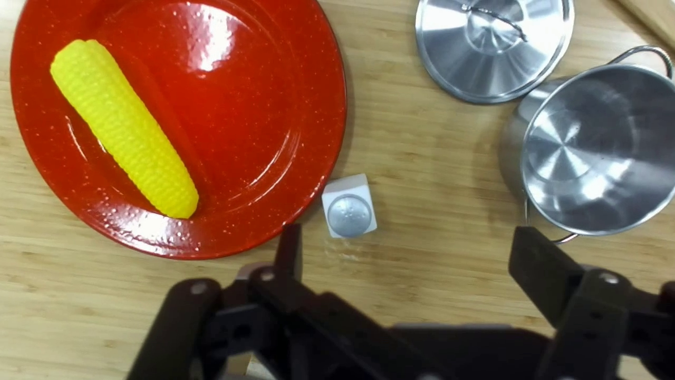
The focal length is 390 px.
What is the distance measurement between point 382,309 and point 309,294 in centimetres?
28.4

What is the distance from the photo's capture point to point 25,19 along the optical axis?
282 mm

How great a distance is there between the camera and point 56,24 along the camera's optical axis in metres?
0.285

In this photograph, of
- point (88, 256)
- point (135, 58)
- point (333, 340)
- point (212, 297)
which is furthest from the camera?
point (88, 256)

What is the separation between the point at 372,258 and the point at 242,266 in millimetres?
120

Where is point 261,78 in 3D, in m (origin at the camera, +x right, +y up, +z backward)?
(-0.061, 0.093, -0.315)

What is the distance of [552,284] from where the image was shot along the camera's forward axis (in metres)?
0.131

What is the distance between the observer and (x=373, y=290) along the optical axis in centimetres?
36.3

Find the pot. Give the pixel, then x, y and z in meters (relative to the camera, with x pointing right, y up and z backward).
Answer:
[601, 152], at (0.211, 0.032, -0.308)

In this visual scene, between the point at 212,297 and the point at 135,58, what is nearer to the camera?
the point at 212,297

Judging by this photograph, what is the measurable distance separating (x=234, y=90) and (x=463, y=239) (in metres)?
0.238

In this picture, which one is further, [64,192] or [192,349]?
[64,192]

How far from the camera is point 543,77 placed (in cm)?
30.8

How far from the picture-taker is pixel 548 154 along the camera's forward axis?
0.316m

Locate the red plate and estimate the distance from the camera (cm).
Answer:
(253,132), 32.7 cm

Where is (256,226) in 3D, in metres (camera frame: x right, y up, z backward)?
(-0.069, -0.029, -0.329)

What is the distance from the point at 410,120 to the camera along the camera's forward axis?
12.88 inches

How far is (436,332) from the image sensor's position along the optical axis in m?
0.095

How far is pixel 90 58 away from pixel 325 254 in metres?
0.235
